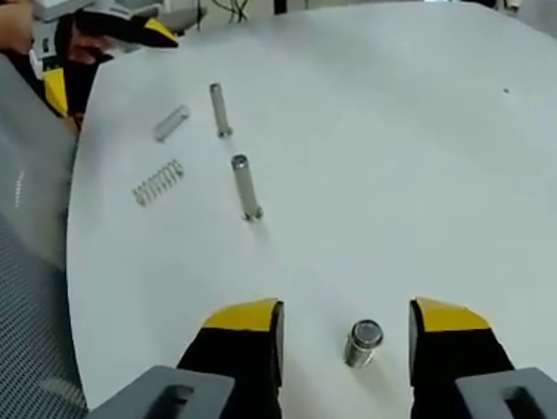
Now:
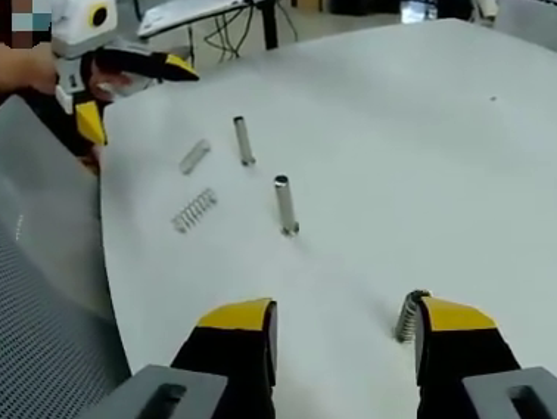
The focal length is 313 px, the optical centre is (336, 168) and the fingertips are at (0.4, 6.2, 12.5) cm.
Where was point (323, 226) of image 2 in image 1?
[290, 212]
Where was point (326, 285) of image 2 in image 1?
[282, 282]
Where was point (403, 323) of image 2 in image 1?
[358, 327]
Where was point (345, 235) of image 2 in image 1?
[314, 226]
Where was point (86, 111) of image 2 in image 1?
[52, 78]
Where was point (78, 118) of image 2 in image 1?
[46, 85]
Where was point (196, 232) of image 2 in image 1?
[156, 206]
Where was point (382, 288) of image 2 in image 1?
[346, 292]
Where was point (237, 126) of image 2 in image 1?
[213, 94]
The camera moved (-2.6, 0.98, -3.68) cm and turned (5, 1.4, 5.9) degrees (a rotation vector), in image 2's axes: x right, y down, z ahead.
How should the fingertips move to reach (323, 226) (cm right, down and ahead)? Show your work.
Match in image 1: (290, 212)
Lens distortion: small
Corrected for the turn = (290, 212) rotated by (-5, -1.4, -5.9) degrees = (288, 245)
Disparity in x = 288 - 323 = -35 px
Pixels from centre = 288 - 336 = -48 px
Depth = (focal length · move right - pixels from centre · move ahead) / disparity = (313 · (-2.6) - (-48) · (-3.68)) / (-35) = (-813.8 - 176.64) / (-35) = -990.44 / (-35) = 28.3 cm
Right of the camera = (x - centre x) · depth / focal length = (323 - 336) · 28.3 / 313 = -1.2 cm
Down from the camera = (y - centre y) · depth / focal length = (226 - 168) · 28.3 / 313 = 5.2 cm
From the fingertips = (right, down, depth) - fingertips = (-1.2, 5.2, 28.3) - (0.4, 6.2, 12.5) = (-1.6, -1.0, 15.8) cm
Would closing now pinch that exact spot? no
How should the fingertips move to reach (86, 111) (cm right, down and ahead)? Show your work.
Match in image 1: (52, 78)
Lens distortion: too large to triangulate
Depth ≈ 20.3 cm
Right of the camera ≈ -21.6 cm
Down from the camera ≈ -4.9 cm
From the fingertips = (right, down, depth) - fingertips = (-21.6, -4.9, 20.3) - (0.4, 6.2, 12.5) = (-22.0, -11.1, 7.8) cm
Would closing now pinch that exact spot? no
